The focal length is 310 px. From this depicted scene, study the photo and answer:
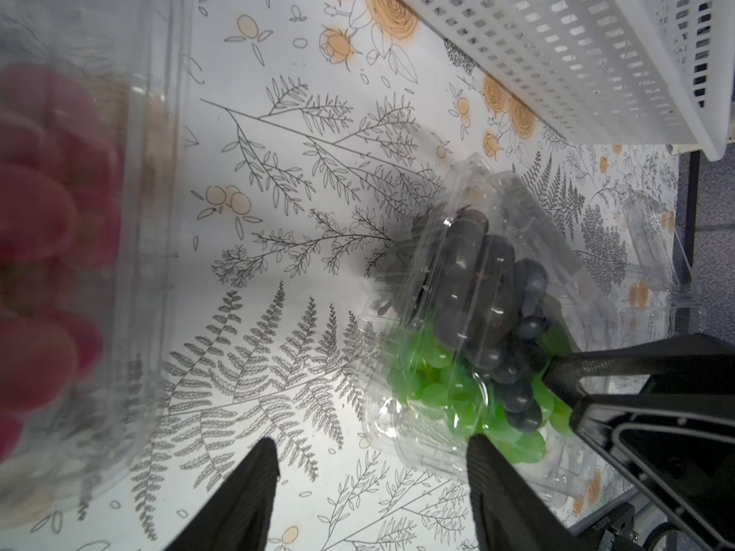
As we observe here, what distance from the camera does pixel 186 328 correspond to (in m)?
0.134

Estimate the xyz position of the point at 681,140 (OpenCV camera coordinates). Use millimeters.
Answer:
(238, -96, 233)

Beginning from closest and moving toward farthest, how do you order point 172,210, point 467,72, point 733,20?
point 172,210
point 467,72
point 733,20

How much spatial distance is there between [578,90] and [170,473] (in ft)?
1.045

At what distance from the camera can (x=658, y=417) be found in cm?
13.2

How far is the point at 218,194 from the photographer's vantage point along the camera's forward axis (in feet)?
0.456

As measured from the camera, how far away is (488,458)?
0.250ft

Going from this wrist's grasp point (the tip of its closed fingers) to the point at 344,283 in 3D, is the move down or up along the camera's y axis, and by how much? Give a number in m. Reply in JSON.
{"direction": "up", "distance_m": 0.046}

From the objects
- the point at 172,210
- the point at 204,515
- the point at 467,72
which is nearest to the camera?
the point at 204,515

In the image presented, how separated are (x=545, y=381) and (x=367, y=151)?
152mm

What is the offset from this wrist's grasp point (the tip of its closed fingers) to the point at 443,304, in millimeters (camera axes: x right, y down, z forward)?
(35, -38, 46)

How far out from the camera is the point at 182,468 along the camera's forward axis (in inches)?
5.29

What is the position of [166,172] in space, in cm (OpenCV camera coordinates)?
(-8.3, -4.0, 12.8)

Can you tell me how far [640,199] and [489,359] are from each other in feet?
1.526

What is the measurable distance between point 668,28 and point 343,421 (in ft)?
1.355

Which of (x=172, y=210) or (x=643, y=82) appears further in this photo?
(x=643, y=82)

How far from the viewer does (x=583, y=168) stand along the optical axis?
1.116 feet

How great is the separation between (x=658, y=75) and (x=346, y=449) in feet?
0.838

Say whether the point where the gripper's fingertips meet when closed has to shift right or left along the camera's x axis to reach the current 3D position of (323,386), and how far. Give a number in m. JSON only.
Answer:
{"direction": "left", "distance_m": 0.024}

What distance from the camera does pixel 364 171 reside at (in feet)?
0.597

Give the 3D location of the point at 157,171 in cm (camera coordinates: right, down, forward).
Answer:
(-8.6, -4.0, 12.6)

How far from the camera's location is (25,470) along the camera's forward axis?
0.354 feet

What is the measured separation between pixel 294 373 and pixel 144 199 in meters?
0.099

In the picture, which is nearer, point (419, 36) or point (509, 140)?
point (419, 36)

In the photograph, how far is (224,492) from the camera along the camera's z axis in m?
0.071

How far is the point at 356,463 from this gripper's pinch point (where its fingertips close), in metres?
0.104

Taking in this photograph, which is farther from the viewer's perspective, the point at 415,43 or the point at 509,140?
the point at 509,140
